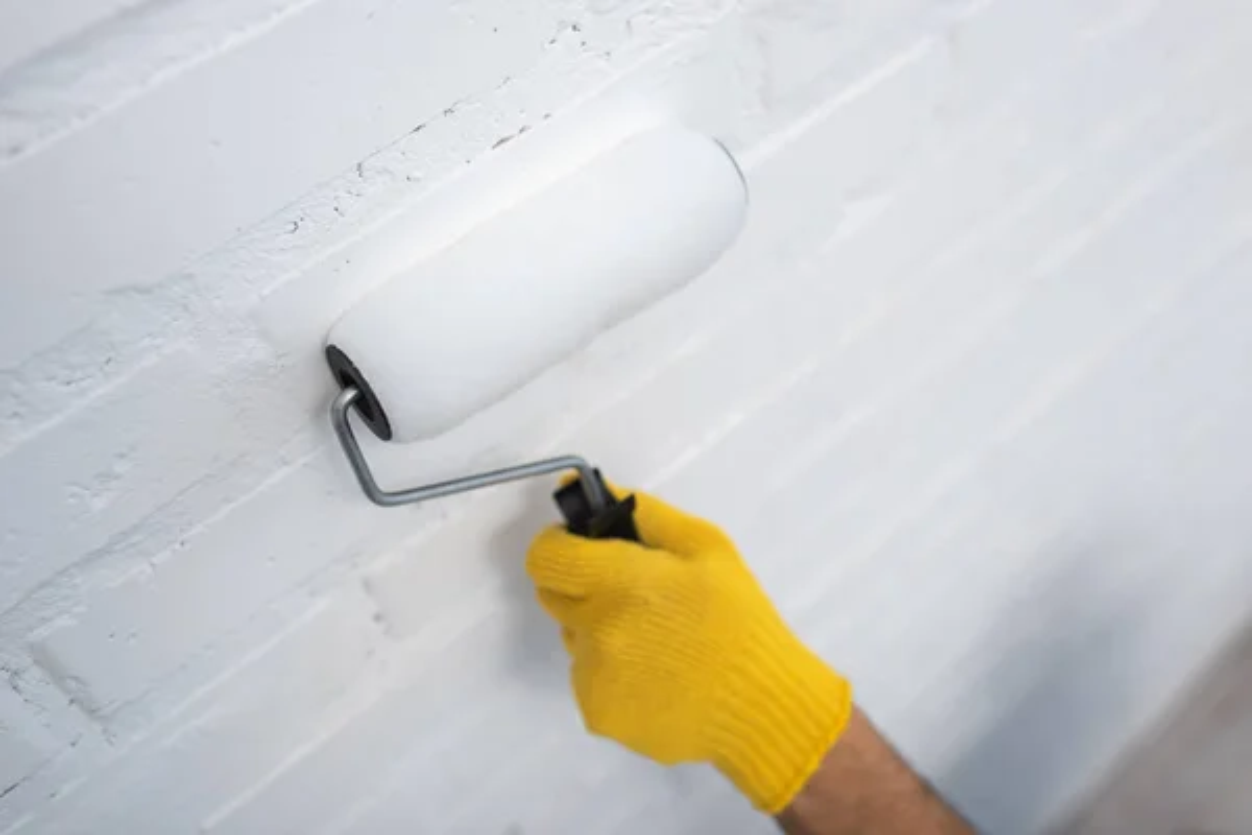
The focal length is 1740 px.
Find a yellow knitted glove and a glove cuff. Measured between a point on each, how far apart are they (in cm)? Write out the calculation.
Yellow knitted glove: at (689, 654), depth: about 74.4 cm
Glove cuff: at (777, 719), depth: about 76.4 cm
Offset in the image plane: about 5.0 cm
Depth offset = 76.4 - 74.4 = 2.0 cm
Distance = sqrt(offset in the image plane^2 + depth offset^2) = sqrt(5.0^2 + 2.0^2) = 5.4 cm
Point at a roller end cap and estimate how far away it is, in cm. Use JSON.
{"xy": [364, 387], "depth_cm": 60.1}
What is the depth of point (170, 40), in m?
0.536
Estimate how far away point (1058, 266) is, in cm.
91.0
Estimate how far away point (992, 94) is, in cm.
78.4
